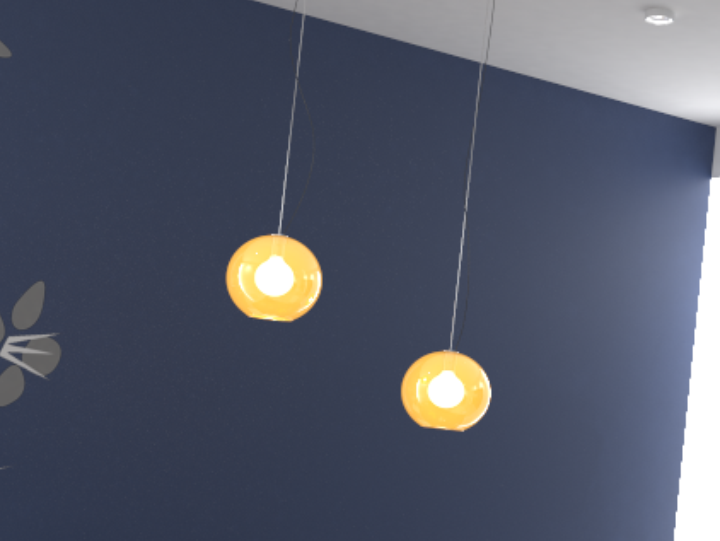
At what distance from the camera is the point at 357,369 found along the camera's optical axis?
299 inches

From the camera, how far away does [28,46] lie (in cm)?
682

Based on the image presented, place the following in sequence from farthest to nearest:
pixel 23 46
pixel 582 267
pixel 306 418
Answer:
pixel 582 267, pixel 306 418, pixel 23 46

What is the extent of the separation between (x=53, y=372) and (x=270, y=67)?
1835mm

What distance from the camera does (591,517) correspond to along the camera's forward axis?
8.29m

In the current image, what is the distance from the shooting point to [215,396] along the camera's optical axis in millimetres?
7184

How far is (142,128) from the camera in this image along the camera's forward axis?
707cm

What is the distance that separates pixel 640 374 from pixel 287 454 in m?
2.27

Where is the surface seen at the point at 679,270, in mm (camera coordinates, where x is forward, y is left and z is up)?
(8701, -1827, -5)

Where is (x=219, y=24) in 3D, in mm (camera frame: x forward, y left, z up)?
(7301, 668, 1157)

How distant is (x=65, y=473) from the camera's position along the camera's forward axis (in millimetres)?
6786

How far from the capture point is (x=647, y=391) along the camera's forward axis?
28.0 ft

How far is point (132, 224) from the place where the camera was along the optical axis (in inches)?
276

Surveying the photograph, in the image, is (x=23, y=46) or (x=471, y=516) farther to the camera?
(x=471, y=516)

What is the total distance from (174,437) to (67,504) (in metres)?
0.60

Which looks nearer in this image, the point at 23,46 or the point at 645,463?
the point at 23,46

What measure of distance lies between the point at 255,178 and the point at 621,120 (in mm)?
2316

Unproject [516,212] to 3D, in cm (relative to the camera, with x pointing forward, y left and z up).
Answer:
(813, -83, 30)

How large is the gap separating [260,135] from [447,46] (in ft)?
3.75

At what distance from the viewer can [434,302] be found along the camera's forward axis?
7841 millimetres

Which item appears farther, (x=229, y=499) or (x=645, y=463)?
(x=645, y=463)

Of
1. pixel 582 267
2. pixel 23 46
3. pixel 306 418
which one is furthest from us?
pixel 582 267

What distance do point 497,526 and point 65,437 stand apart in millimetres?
2450
